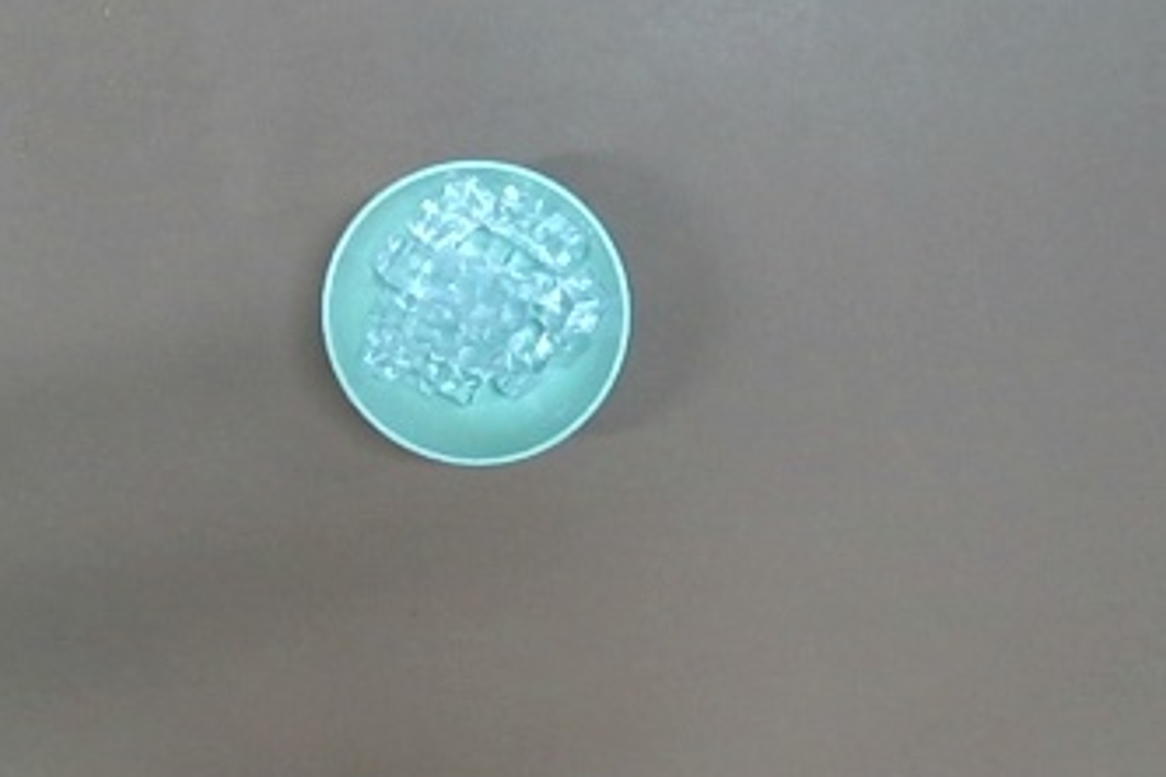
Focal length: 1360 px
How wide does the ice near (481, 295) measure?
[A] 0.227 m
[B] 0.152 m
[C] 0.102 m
[C]

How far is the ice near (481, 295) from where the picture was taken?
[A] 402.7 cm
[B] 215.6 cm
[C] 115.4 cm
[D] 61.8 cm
[D]

